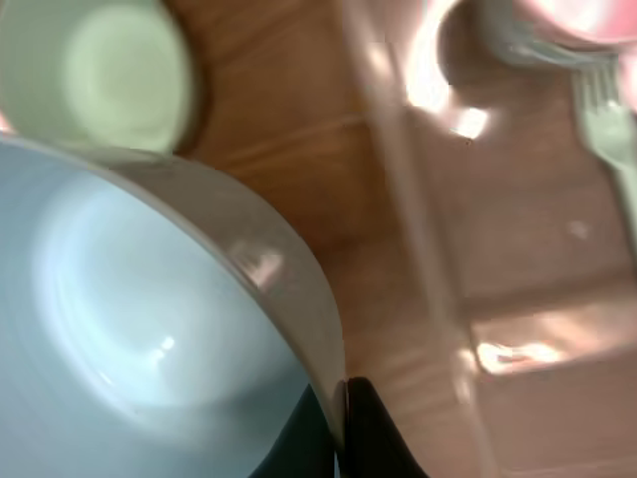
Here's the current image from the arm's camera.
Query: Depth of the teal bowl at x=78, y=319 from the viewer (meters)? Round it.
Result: About 0.13 m.
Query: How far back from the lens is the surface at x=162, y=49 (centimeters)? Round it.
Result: About 28 cm.
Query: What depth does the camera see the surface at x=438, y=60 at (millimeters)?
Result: About 246 mm.
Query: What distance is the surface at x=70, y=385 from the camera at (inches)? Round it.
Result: About 5 in.
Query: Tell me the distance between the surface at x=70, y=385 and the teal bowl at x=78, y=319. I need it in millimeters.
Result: About 20 mm.
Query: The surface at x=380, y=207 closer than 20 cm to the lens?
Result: No.
